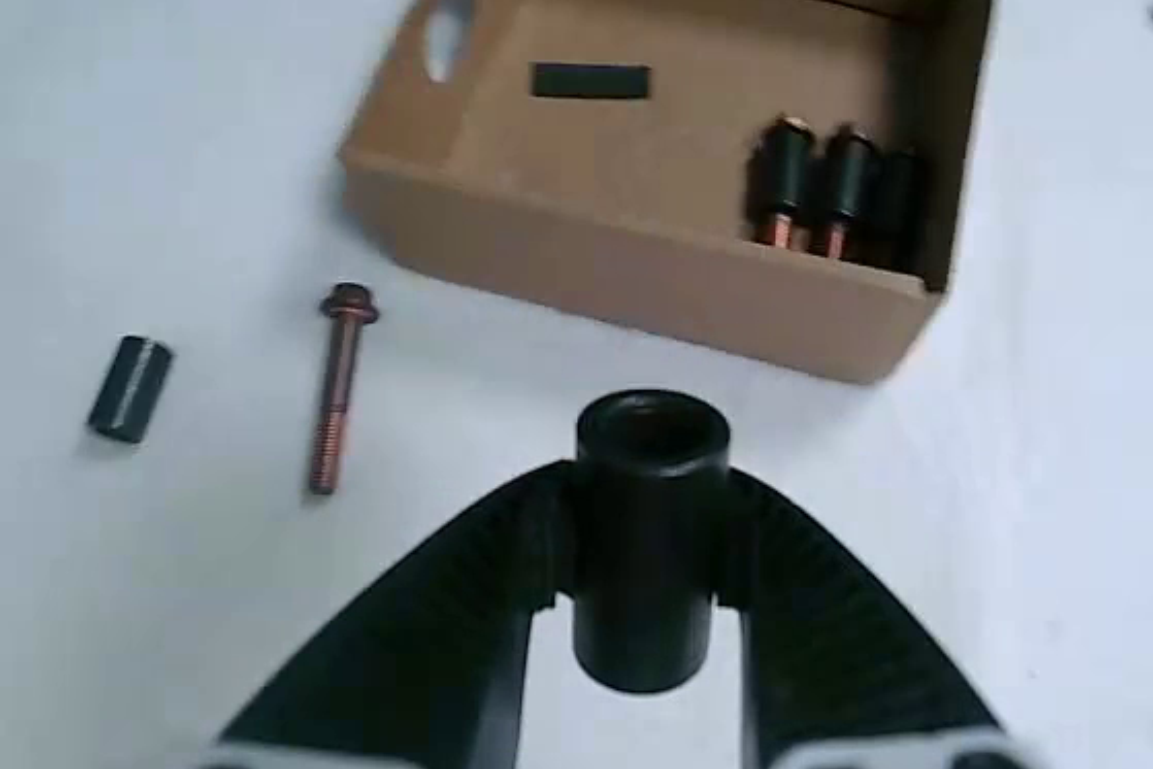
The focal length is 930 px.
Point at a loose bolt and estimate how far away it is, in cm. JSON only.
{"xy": [341, 388], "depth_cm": 31.6}
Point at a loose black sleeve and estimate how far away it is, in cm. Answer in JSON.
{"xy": [130, 388], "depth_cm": 31.1}
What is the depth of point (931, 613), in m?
0.299
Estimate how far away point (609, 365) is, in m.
0.334
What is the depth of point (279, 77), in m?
0.395
